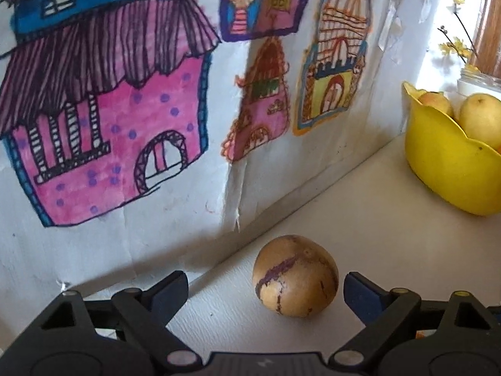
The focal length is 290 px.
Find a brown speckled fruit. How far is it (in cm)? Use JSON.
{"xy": [295, 277], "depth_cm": 14.1}
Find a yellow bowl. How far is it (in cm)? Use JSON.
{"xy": [470, 175], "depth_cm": 23.5}
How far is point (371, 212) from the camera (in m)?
0.254
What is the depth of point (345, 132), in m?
0.236
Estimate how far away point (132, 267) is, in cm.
11.0
